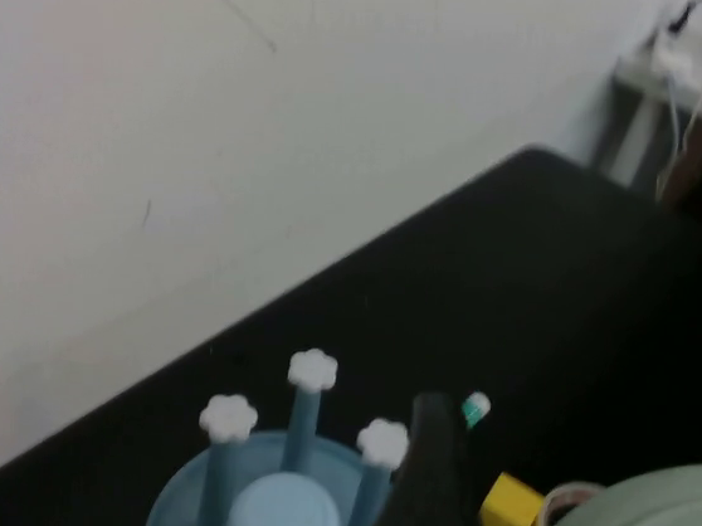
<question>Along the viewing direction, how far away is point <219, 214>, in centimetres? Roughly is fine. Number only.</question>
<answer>58</answer>
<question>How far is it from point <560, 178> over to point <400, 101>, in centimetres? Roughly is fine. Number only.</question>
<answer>32</answer>
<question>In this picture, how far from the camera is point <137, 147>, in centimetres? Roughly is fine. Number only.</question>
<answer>49</answer>
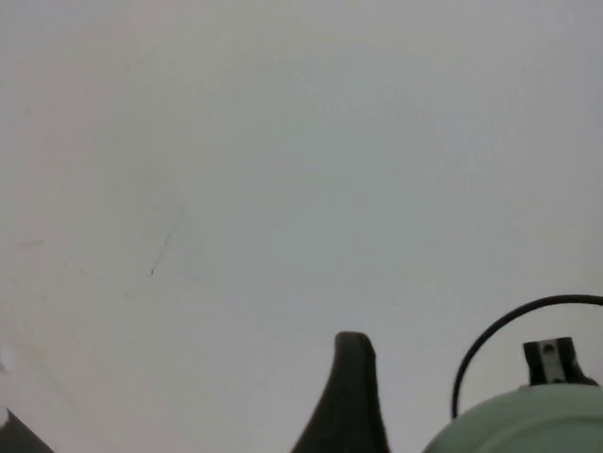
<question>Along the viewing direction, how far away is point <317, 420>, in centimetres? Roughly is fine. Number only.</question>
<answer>8</answer>
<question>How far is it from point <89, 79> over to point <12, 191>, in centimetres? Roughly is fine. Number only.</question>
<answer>10</answer>
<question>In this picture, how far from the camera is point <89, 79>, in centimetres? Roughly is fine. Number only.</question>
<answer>39</answer>
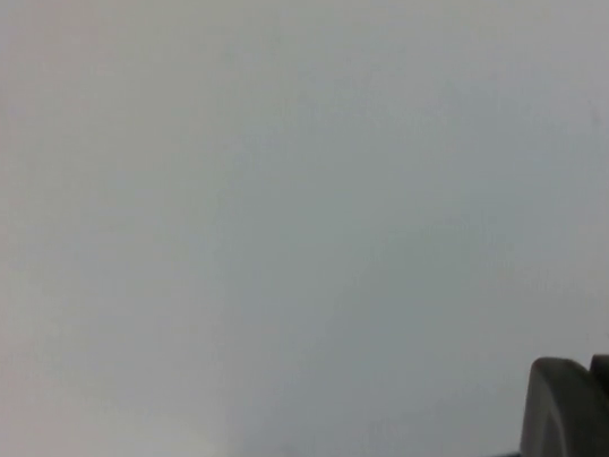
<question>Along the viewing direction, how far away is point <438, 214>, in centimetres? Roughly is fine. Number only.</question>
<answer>69</answer>
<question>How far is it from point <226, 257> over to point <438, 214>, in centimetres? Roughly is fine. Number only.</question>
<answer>22</answer>
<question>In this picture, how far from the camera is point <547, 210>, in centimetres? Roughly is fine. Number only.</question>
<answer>69</answer>
